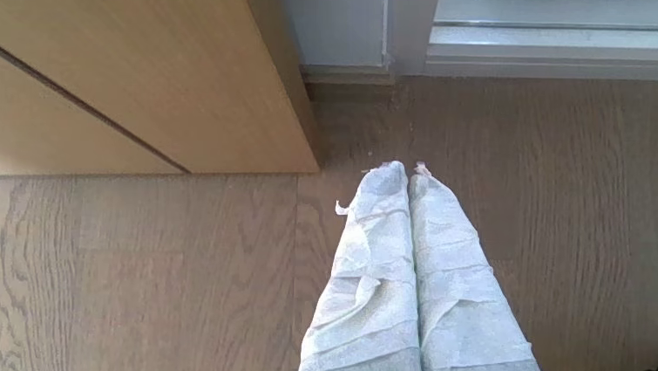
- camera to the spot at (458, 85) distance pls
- 68.3 cm
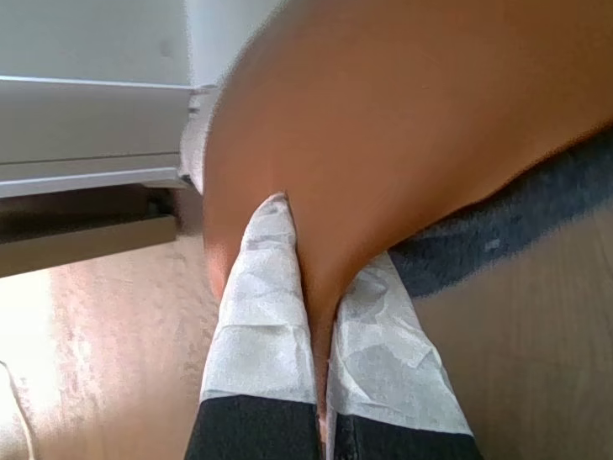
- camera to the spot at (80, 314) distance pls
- 111.3 cm
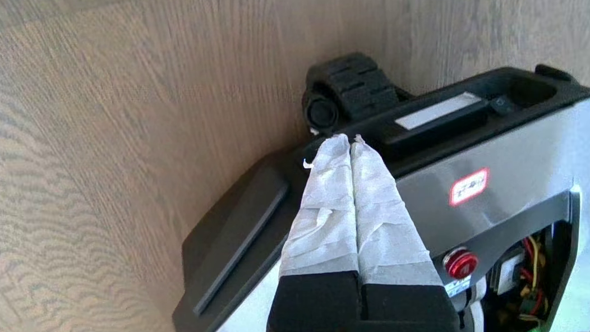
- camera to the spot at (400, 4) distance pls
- 44.7 cm
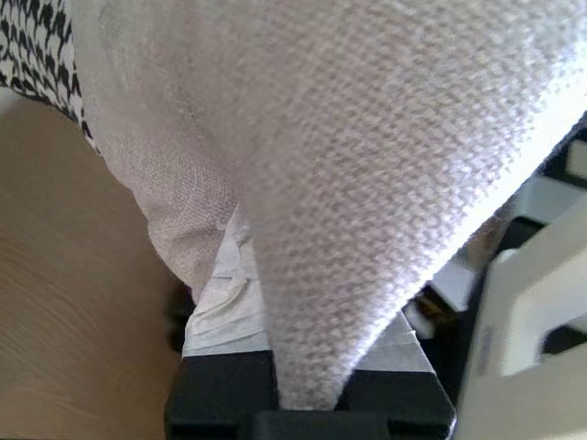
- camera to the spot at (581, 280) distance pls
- 28.1 cm
